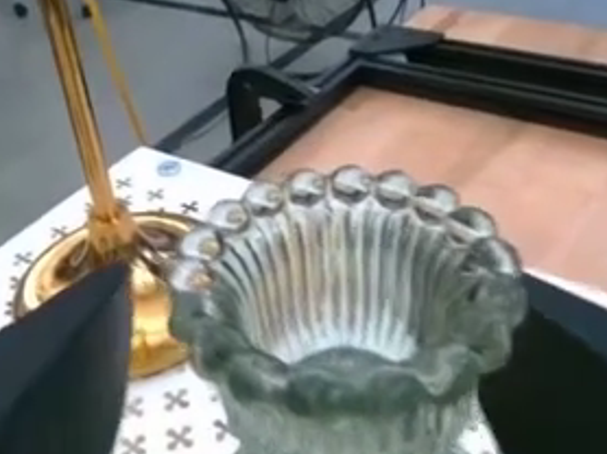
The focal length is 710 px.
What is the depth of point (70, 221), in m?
0.243
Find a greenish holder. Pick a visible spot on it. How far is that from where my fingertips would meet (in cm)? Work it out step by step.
Where the fingertips would meet: at (287, 281), depth ≈ 11.0 cm
Greenish holder: at (337, 348), depth ≈ 10.1 cm
Forward = object depth − fingertip depth = 10.1 − 11.0 = -0.9 cm
Right of the fingertips ≈ 0.6 cm
Down from the fingertips ≈ 0.8 cm
Distance = √(forward² + right² + down²) = √((-0.9)² + 0.6² + 0.8²) = 1.3 cm
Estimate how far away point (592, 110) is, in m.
0.478
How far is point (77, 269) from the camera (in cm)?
20.6
